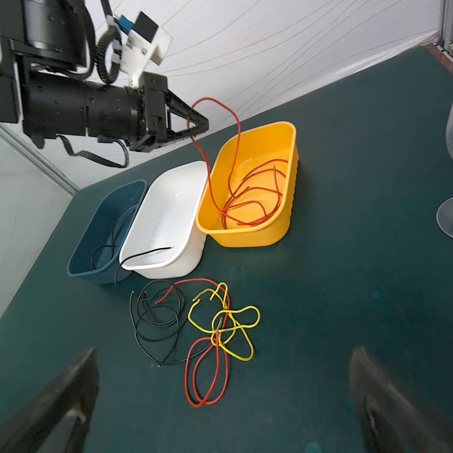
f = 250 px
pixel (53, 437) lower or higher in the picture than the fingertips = lower
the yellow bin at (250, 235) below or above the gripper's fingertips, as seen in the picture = above
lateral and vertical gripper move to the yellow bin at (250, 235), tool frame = right by 43 mm; down by 108 mm
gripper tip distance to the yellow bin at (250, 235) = 297 mm
